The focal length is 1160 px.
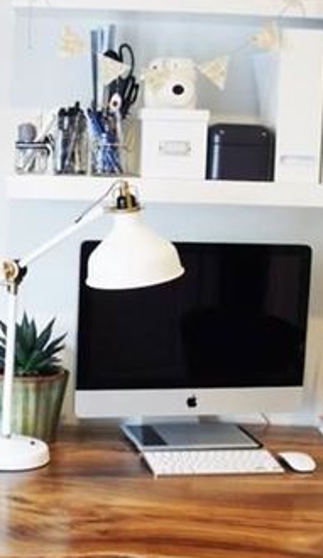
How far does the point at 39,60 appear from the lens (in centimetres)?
262

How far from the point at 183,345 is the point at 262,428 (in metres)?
0.37

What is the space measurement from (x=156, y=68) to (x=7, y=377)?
72 centimetres

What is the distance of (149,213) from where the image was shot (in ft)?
8.84

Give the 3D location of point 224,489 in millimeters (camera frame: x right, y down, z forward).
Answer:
(120, 405, 2215)

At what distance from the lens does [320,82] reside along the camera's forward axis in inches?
95.7

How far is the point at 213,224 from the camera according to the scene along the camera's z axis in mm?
2709

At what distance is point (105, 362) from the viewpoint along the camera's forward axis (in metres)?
2.42

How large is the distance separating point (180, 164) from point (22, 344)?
1.63ft

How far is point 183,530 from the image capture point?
6.40 feet

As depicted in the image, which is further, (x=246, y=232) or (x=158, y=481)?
(x=246, y=232)

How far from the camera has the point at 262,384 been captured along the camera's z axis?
2528mm

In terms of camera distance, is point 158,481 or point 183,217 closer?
point 158,481

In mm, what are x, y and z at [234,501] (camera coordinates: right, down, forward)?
(135, 413, 2140)

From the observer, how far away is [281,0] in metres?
2.38

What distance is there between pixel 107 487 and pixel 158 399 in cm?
32

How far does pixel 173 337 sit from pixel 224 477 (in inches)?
12.9

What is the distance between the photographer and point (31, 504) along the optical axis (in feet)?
6.74

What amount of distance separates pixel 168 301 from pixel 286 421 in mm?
534

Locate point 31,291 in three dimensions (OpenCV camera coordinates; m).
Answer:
(-0.30, 0.03, 2.69)
